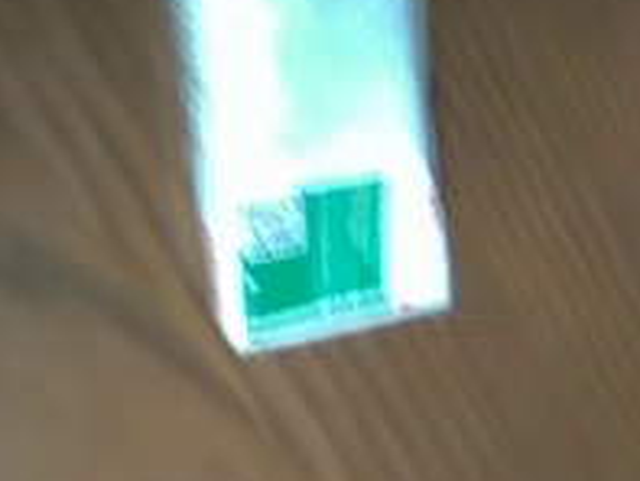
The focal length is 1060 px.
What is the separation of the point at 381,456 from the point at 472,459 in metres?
0.03

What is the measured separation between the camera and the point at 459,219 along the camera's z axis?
28.4cm

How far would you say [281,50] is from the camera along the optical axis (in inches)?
8.41

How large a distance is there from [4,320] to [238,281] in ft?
0.19

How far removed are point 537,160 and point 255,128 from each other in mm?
96

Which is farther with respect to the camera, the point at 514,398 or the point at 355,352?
the point at 514,398

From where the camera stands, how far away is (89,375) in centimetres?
25.4

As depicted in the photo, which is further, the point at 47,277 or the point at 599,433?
the point at 599,433

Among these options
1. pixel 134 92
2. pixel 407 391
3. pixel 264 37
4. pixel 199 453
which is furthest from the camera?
pixel 407 391

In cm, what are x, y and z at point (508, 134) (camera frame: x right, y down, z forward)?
(4.4, -2.5, 28.1)

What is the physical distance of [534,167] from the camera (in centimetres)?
28.8

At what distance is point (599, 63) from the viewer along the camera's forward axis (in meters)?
0.28

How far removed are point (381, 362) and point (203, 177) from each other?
0.07 meters

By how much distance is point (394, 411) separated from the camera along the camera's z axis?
0.974 ft

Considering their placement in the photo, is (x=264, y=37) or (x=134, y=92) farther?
(x=134, y=92)

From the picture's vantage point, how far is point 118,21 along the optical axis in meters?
0.23

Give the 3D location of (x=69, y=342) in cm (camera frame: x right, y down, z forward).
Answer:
(-6.0, 2.4, 24.8)

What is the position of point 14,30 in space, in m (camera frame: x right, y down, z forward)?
(-0.064, -0.045, 0.218)

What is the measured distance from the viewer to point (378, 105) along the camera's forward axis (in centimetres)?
22.6

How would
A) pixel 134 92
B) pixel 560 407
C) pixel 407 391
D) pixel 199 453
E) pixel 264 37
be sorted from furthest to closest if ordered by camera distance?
pixel 560 407
pixel 407 391
pixel 199 453
pixel 134 92
pixel 264 37

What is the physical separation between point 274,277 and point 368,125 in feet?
0.12

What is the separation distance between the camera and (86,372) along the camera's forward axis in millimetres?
253

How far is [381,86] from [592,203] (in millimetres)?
96
